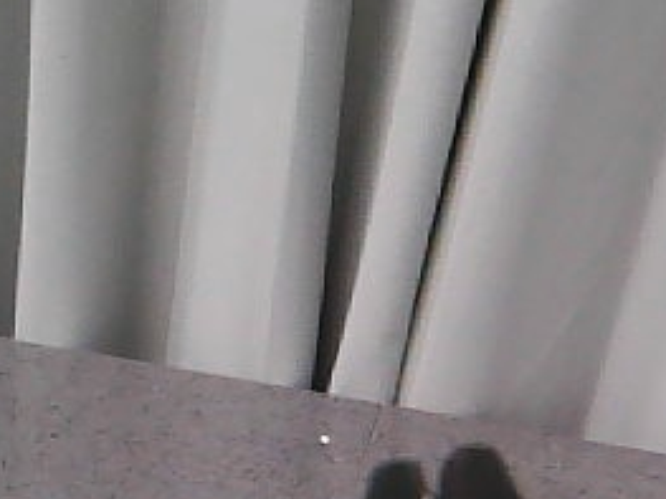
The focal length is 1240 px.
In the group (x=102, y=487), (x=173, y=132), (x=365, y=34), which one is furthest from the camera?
(x=173, y=132)

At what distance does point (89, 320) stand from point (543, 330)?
278 mm

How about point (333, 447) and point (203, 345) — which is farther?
point (203, 345)

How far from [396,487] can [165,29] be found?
645 millimetres

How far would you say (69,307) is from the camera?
0.776m

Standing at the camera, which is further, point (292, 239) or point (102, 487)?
point (292, 239)

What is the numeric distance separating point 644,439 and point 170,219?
1.060 ft

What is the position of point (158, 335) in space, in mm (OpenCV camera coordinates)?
(-109, 54, 800)

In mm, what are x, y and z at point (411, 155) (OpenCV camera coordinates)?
(44, -52, 691)

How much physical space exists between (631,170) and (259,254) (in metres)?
0.222

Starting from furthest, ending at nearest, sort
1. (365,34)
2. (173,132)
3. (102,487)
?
(173,132)
(365,34)
(102,487)

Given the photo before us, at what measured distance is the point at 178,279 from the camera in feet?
2.536

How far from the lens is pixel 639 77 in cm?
69.0

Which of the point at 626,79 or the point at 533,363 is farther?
the point at 533,363

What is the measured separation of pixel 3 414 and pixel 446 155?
0.282 m

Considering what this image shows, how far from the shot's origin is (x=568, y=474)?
70.4cm

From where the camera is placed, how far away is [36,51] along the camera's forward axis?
2.293 ft

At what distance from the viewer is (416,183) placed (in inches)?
27.46

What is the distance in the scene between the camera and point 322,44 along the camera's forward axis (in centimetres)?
67.7

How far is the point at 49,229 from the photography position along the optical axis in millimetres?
751

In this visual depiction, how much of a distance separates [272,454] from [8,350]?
0.184 meters

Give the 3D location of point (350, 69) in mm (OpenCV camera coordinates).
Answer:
(10, -102, 706)

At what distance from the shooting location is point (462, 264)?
0.711 meters
